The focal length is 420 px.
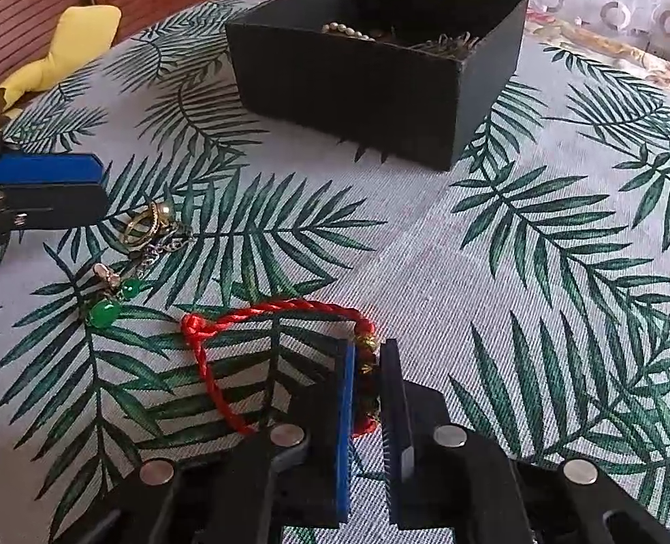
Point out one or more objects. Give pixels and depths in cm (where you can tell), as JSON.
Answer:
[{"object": "black open box", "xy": [379, 64], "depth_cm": 15.5}, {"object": "red cord bracelet", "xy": [260, 335]}, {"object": "green pendant", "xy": [103, 312], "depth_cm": 14.2}, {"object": "yellow plush toy", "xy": [56, 58], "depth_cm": 47.0}]

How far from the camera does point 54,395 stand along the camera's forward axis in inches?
5.10

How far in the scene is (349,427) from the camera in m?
0.088

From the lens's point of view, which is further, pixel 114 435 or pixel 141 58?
pixel 141 58

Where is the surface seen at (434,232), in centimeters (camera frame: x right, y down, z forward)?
(3.9, -1.5, 16.1)

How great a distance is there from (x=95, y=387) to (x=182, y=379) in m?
0.037

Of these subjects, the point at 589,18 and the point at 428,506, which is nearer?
the point at 428,506

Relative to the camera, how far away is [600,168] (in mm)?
176

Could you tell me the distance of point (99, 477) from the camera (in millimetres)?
111

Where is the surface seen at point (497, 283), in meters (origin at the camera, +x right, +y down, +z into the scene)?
(0.058, 0.004, 0.143)

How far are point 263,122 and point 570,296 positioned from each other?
0.177 m

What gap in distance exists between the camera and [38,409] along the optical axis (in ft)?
0.413

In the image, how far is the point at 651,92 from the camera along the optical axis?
0.225m

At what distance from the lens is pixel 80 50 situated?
1.628ft

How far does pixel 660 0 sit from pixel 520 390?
2.076m

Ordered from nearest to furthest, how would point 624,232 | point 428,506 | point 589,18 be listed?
point 428,506 → point 624,232 → point 589,18

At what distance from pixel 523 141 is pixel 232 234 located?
0.491ft

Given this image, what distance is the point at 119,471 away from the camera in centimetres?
11.3
